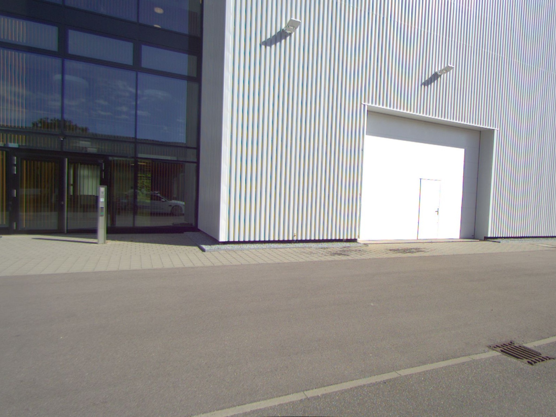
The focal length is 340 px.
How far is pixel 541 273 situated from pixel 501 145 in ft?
26.0

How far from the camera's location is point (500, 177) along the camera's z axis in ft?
45.0

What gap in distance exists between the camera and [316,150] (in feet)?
34.2

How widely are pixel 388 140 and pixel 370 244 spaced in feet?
13.0

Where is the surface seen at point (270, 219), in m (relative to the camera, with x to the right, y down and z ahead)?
(-0.22, 0.32, 9.98)

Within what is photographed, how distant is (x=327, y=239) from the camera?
1083 cm

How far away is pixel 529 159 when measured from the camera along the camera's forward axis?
14424mm

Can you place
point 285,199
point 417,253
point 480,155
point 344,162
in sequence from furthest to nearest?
point 480,155 → point 344,162 → point 285,199 → point 417,253

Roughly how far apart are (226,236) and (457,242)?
26.8 feet

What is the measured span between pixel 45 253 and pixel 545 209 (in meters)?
18.9

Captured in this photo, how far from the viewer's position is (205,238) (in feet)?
33.6

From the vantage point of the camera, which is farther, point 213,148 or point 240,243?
point 213,148

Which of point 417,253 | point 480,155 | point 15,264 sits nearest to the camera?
point 15,264

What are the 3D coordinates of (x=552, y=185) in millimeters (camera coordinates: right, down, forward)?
(12810, -1037, 15162)

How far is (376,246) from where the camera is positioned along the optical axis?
33.9ft

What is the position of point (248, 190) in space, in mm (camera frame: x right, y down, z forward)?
(-824, -488, 9674)

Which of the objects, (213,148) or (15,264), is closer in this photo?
(15,264)

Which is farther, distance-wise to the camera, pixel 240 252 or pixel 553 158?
pixel 553 158

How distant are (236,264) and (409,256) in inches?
180

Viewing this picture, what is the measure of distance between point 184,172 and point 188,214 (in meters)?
2.63

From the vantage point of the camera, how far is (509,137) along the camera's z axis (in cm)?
1382

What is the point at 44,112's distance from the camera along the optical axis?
36.4 feet

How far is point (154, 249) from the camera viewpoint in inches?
339
